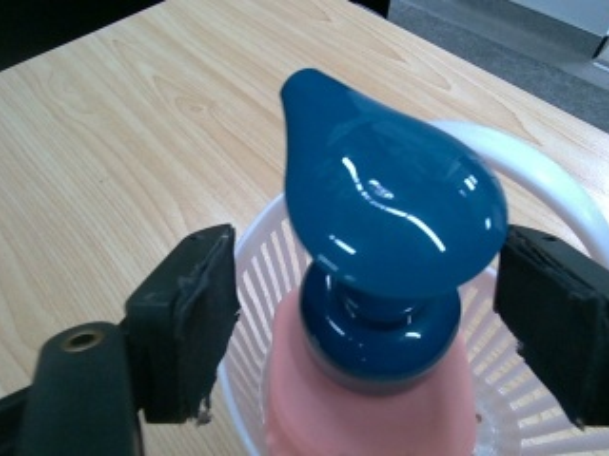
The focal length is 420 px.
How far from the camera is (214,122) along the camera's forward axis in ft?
1.063

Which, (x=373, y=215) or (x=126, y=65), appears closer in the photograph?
(x=373, y=215)

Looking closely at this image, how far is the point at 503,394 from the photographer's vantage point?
0.606 feet

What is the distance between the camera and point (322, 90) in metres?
0.061

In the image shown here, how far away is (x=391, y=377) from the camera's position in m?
0.089

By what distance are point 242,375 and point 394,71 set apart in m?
0.299

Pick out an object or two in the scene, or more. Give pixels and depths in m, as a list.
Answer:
- bottle (375, 418): 0.104 m
- basket (535, 179): 0.097 m

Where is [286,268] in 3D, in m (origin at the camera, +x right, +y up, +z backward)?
(-0.007, -0.017, -0.168)

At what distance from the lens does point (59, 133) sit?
0.329 metres

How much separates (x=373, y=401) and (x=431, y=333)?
0.111ft

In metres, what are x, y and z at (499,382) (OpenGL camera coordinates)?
(0.089, -0.071, -0.182)

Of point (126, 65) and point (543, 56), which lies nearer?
point (126, 65)

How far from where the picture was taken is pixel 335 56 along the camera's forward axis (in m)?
0.362

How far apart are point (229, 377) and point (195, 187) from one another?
0.622ft

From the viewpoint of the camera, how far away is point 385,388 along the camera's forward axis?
95 mm

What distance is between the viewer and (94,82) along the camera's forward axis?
1.187 feet

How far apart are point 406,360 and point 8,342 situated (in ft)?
0.788

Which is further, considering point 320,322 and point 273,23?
point 273,23
